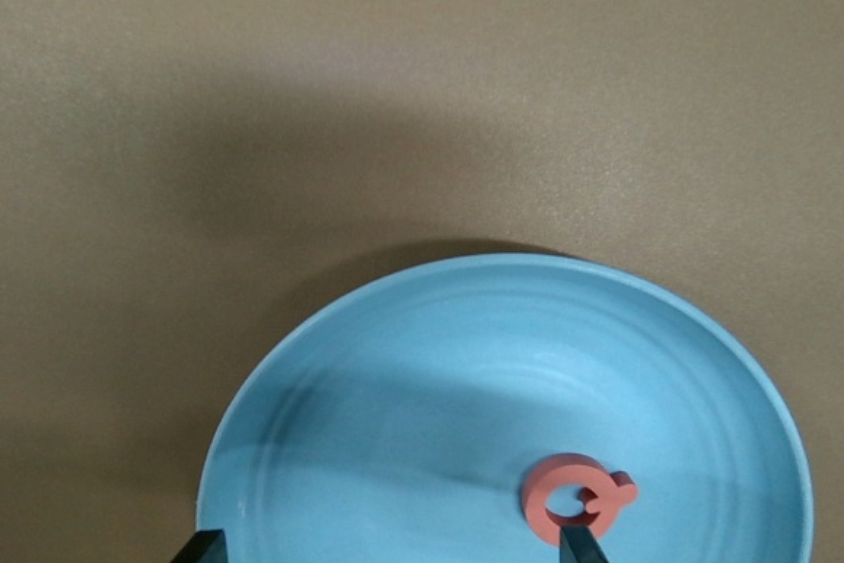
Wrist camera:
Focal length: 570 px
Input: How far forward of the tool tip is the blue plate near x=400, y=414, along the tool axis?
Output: Close to 0.029 meters.
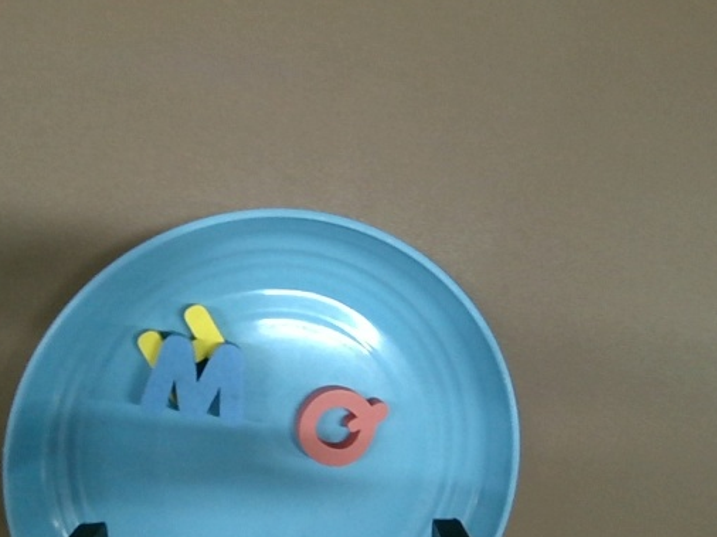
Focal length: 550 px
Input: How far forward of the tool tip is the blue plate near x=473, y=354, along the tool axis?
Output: Close to 0.064 meters.
